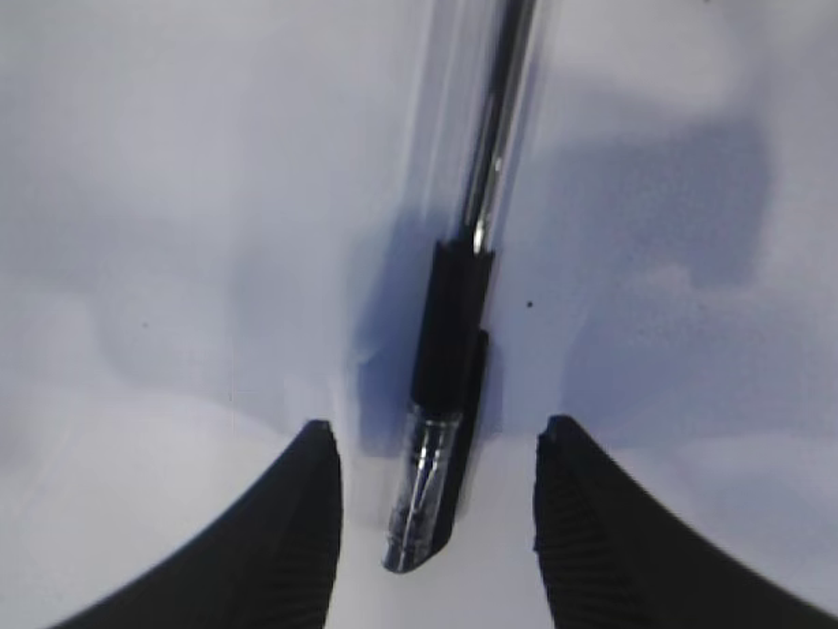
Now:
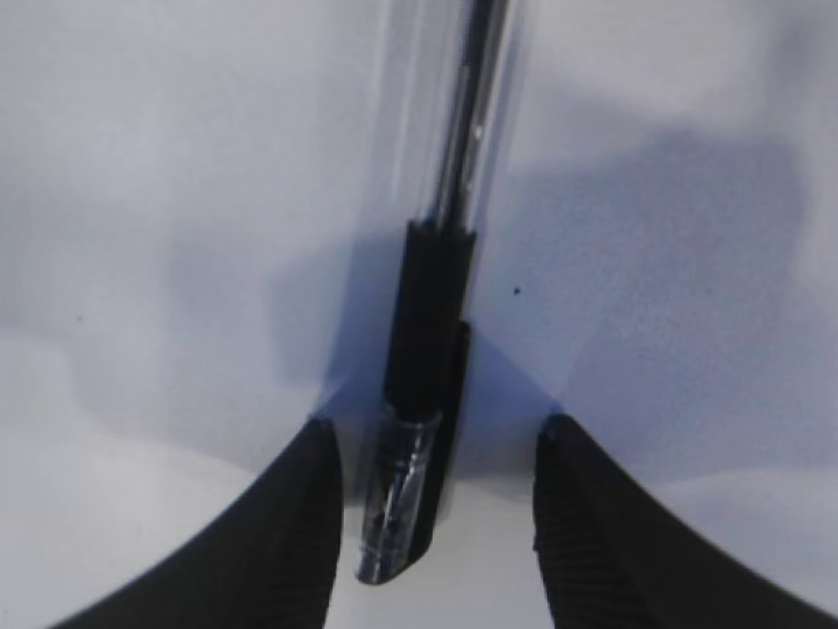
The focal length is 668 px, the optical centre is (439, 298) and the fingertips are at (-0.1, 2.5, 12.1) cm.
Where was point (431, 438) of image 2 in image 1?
[453, 436]
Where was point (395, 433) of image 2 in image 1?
[420, 430]
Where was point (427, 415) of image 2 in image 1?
[450, 414]
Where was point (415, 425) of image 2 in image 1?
[439, 423]
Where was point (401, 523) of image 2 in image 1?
[425, 515]
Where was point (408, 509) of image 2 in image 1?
[431, 502]
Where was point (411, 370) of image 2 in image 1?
[436, 372]
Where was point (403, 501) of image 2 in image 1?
[426, 494]
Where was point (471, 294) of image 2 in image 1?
[490, 305]
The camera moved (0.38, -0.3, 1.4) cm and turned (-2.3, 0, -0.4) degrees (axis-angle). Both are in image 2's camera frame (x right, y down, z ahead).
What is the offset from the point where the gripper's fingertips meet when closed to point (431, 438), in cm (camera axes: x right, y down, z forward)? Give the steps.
Match in image 1: (453, 436)
Lens distortion: small
With the camera's turn undone = (453, 436) rotated by (2.3, 0, 0.4) degrees = (452, 408)
Disparity in y = 408 - 438 = -30 px
Pixels from centre = 408 - 298 = 110 px
Depth = (focal length × move down - pixels from centre × move ahead) / disparity = (668 × (-0.3) - 110 × 1.4) / (-30) = (-200.4 - 154) / (-30) = -354.4 / (-30) = 11.8 cm
Right of the camera = (x - centre x) × depth / focal length = (431 - 439) × 11.8 / 668 = -0.1 cm
Down from the camera = (y - centre y) × depth / focal length = (438 - 298) × 11.8 / 668 = 2.5 cm
Offset = (right, down, depth) - fingertips = (-0.1, 2.5, 11.8) - (-0.1, 2.5, 12.1) = (0.0, 0.0, -0.3) cm
If I closed now, would that point be between the fingertips? yes
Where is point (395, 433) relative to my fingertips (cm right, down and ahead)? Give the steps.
Match in image 1: (420, 430)
Lens distortion: small
With the camera's turn undone = (420, 430) rotated by (2.3, 0, 0.4) degrees = (419, 402)
Disparity in y = 402 - 433 = -31 px
Pixels from centre = 402 - 298 = 104 px
Depth = (focal length × move down - pixels from centre × move ahead) / disparity = (668 × (-0.3) - 104 × 1.4) / (-31) = (-200.4 - 145.6) / (-31) = -346 / (-31) = 11.2 cm
Right of the camera = (x - centre x) × depth / focal length = (395 - 439) × 11.2 / 668 = -0.7 cm
Down from the camera = (y - centre y) × depth / focal length = (433 - 298) × 11.2 / 668 = 2.3 cm
Offset = (right, down, depth) - fingertips = (-0.7, 2.3, 11.2) - (-0.1, 2.5, 12.1) = (-0.6, -0.2, -0.9) cm
If I closed now, would that point be between the fingertips? yes
